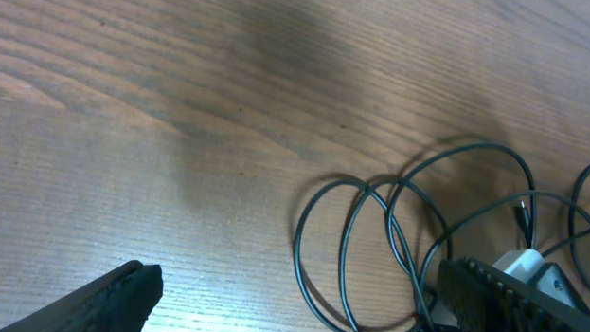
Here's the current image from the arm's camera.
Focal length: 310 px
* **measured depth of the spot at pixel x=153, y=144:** 21.4 centimeters
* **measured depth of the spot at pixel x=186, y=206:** 21.7 centimeters
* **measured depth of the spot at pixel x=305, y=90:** 24.7 centimeters
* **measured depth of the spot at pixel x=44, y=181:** 19.4 centimeters
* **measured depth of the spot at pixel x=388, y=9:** 27.5 centimeters
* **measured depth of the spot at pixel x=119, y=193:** 20.6 centimeters
